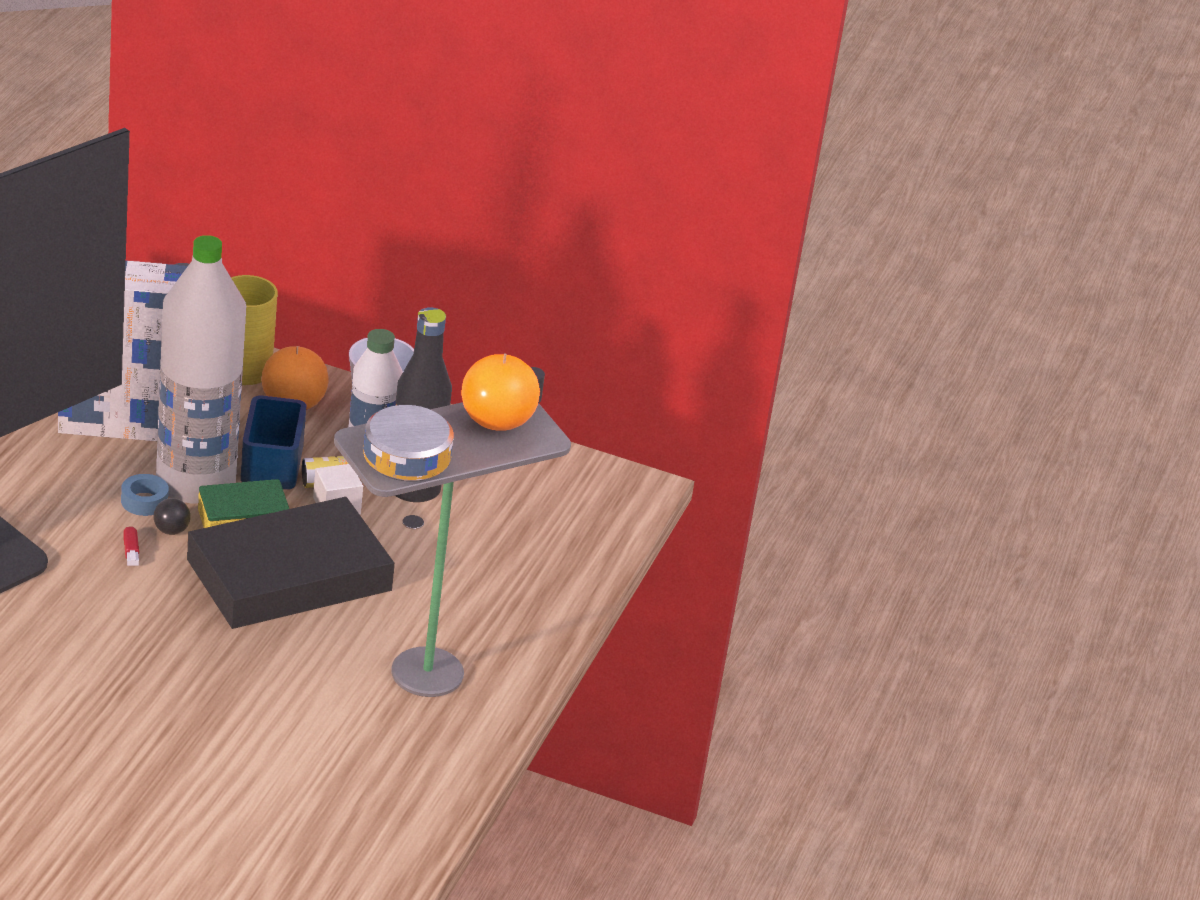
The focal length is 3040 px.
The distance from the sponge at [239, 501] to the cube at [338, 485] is 11 centimeters.
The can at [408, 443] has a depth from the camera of 290 centimeters.
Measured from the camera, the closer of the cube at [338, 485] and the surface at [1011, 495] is the cube at [338, 485].
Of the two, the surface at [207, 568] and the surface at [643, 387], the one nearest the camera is the surface at [207, 568].
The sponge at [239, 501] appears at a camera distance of 329 centimeters.
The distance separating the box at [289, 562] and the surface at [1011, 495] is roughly 194 centimeters.
